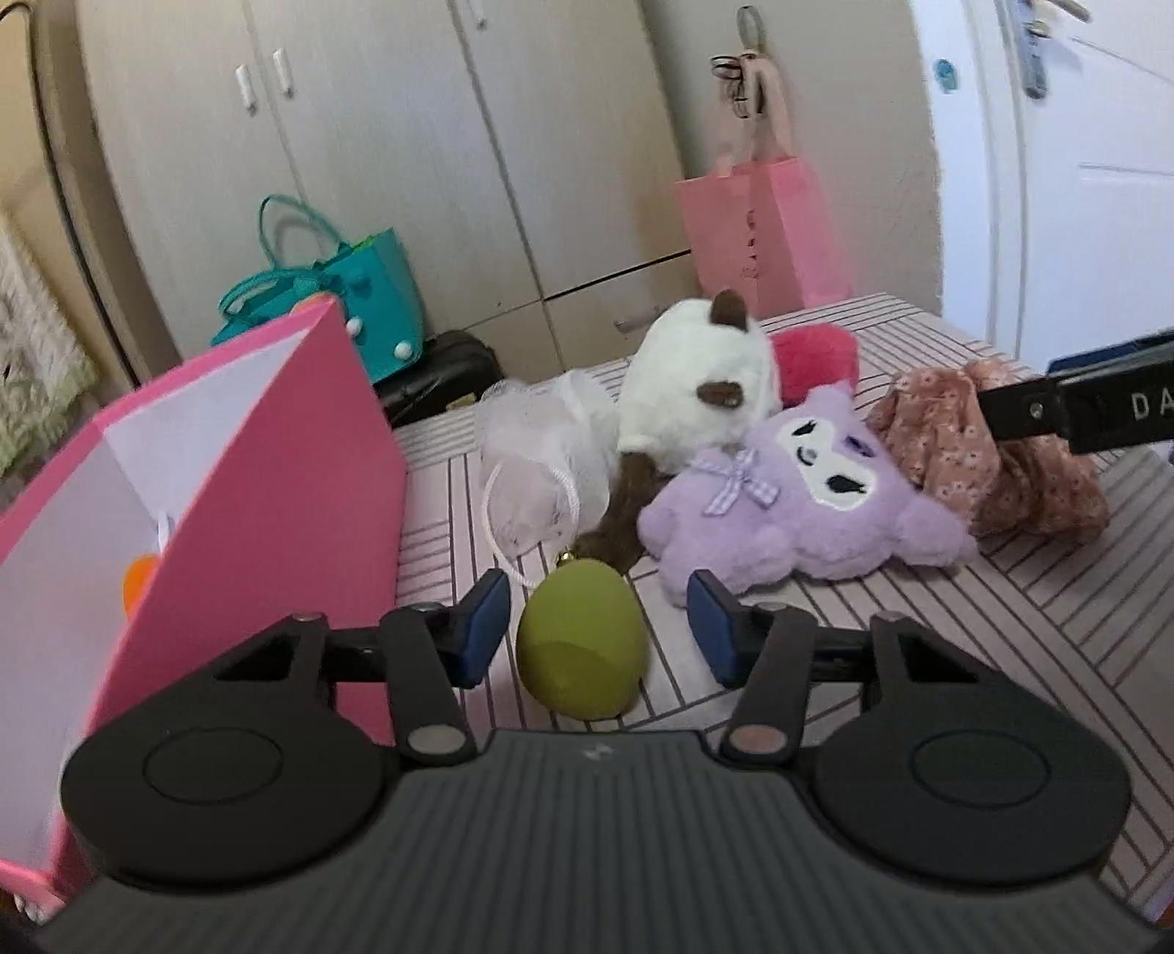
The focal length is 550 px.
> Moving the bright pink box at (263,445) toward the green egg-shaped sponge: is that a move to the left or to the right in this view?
right
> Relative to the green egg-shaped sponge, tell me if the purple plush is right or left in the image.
right
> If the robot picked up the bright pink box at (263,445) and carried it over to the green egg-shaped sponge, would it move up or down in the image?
down
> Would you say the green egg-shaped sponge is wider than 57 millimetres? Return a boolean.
false
